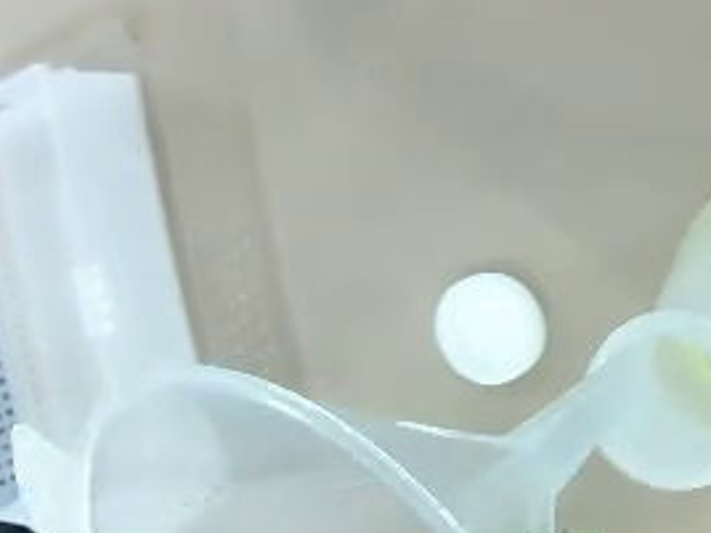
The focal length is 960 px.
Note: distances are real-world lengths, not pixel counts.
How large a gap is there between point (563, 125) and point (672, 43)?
0.204ft

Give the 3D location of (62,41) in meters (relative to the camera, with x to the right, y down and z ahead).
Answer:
(-0.199, -0.150, 0.619)

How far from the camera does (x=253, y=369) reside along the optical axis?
0.568 m

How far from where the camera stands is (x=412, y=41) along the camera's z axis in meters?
0.451

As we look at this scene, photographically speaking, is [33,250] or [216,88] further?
[33,250]

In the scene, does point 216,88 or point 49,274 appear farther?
point 49,274

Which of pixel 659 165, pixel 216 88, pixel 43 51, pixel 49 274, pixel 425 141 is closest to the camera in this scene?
pixel 659 165

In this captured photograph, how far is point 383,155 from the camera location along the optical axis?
1.562 feet

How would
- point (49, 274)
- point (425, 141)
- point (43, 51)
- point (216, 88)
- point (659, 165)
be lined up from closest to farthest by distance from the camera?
point (659, 165) < point (425, 141) < point (216, 88) < point (43, 51) < point (49, 274)

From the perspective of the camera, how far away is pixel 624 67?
0.389 m

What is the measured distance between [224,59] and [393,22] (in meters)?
0.117

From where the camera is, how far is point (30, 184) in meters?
0.674

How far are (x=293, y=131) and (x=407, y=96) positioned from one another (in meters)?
0.076

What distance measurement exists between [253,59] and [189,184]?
9.2 cm

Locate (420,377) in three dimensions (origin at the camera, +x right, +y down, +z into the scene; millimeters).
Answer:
(33, 57, 491)

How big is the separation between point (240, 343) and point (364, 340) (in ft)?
0.313

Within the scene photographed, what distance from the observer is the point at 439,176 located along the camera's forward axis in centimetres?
45.8

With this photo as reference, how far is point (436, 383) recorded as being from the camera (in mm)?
486

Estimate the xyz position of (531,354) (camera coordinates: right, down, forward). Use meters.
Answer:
(0.080, 0.040, 0.435)

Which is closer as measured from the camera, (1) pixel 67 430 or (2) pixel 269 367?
(2) pixel 269 367

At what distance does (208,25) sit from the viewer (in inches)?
20.95

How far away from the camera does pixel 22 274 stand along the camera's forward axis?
0.705m

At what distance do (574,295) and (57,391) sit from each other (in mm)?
438
